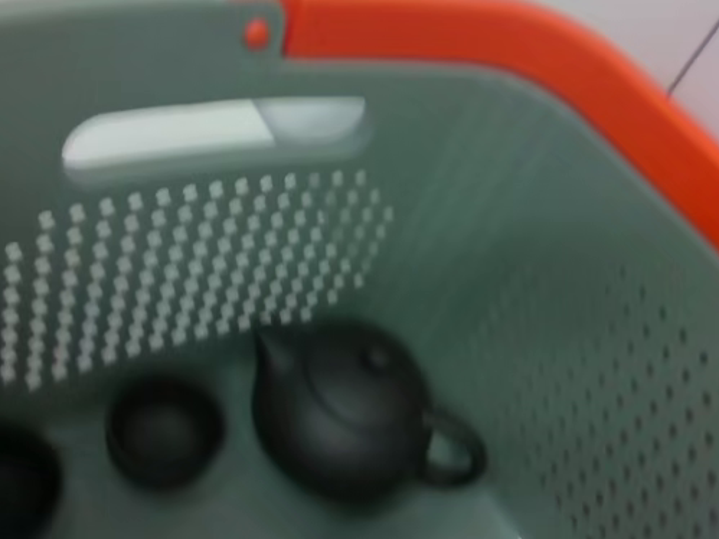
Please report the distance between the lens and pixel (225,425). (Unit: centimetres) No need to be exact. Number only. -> 37
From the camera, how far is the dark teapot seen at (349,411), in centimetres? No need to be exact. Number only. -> 35
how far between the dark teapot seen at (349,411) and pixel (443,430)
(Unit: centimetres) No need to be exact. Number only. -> 5
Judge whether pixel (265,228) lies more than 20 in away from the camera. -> no
